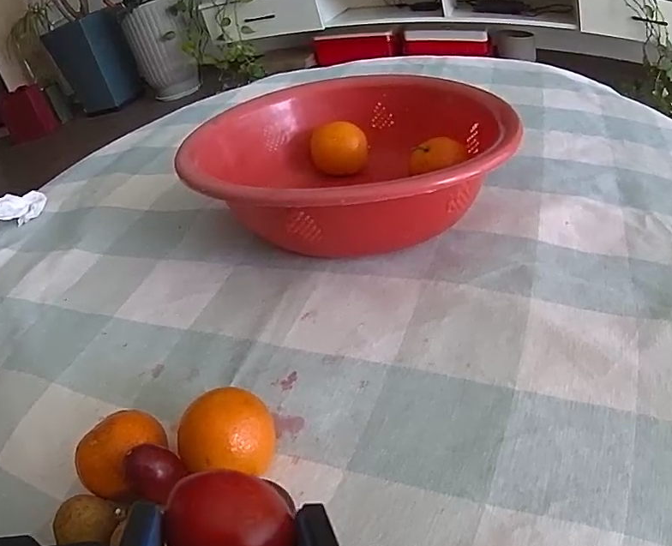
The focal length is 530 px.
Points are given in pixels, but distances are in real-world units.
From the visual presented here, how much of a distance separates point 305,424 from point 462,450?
6.3 centimetres

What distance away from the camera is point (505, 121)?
0.28 m

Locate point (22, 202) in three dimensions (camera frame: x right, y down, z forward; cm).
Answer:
(-27.1, -7.5, 40.8)

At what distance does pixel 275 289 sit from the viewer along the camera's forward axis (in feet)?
0.90

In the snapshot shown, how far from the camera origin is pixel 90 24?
7.156 feet

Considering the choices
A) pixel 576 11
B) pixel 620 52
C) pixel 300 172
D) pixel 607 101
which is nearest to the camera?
pixel 300 172

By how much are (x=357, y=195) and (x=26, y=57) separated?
3207mm

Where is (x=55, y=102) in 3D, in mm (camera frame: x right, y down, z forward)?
(-1514, -1055, 2596)

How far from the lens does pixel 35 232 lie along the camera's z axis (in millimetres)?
389

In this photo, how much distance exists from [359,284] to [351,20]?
2.03 metres

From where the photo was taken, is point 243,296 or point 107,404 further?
point 243,296

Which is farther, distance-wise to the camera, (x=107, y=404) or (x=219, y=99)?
(x=219, y=99)

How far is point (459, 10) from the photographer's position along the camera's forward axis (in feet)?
6.14

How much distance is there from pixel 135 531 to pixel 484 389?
15.1cm

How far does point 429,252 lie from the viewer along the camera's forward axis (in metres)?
0.28

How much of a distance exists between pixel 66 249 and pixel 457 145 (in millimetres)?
277

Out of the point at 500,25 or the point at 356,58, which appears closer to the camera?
the point at 500,25

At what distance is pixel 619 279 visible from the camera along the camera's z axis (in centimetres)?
24.3

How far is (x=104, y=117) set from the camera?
2479 mm

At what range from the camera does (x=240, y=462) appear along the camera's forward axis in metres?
0.17

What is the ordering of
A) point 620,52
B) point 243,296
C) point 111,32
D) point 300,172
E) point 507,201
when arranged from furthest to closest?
1. point 111,32
2. point 620,52
3. point 300,172
4. point 507,201
5. point 243,296

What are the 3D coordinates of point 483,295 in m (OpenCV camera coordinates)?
(0.071, 0.008, 0.245)

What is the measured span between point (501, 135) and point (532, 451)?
16.2cm
